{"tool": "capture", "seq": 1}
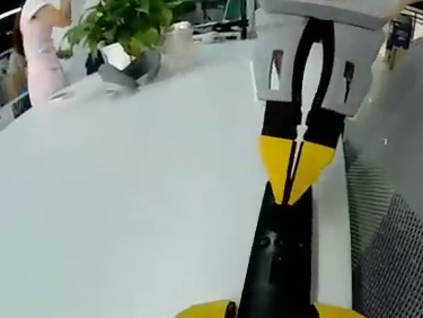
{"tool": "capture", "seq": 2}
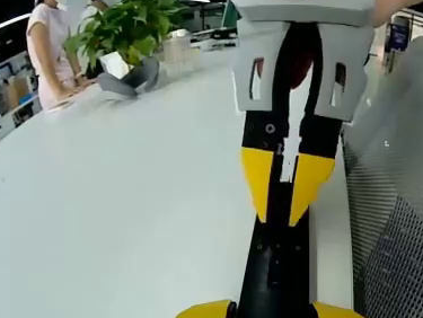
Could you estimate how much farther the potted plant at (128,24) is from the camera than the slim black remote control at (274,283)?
420 millimeters
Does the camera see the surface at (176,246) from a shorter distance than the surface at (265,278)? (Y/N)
N
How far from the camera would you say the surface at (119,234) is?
185 millimeters
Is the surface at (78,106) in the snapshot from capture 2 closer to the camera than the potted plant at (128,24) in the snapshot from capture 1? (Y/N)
N
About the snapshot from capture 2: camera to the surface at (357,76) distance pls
110 millimeters
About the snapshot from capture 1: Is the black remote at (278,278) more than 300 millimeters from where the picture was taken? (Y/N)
N
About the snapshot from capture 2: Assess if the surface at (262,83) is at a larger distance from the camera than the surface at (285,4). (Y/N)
Y
